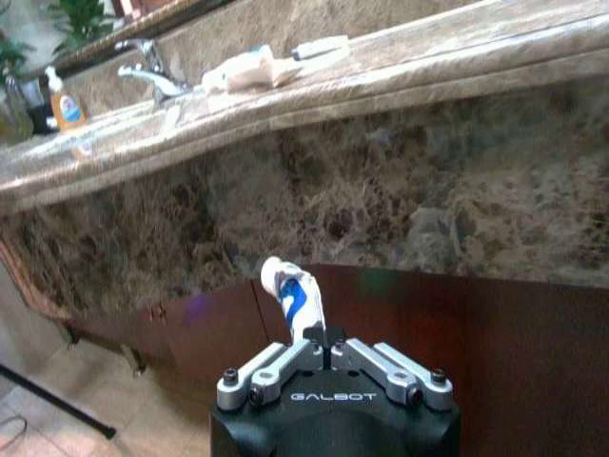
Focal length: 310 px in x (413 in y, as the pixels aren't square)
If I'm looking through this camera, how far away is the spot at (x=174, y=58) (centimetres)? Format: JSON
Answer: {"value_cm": 83.5}
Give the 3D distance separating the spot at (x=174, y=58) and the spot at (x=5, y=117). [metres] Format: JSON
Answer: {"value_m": 0.777}
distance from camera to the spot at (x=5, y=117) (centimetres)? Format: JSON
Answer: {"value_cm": 110.6}
